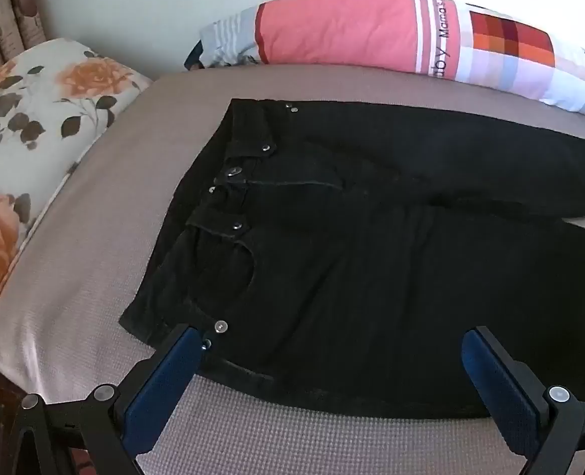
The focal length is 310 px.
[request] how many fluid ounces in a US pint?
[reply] 16 fl oz
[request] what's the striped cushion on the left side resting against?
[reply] The cushion on the left isn't striped, it has a floral print.
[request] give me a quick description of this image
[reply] A dark denim-like garment with metal buttons lies folded on a beige upholstered surface, with a floral cushion at left, a colorful patterned cushion or bolster behind it, and two dark gripper fingers at the bottom.
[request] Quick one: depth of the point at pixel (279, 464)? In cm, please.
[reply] 17.0
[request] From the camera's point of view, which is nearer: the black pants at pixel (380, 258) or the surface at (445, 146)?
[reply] black pants at pixel (380, 258)
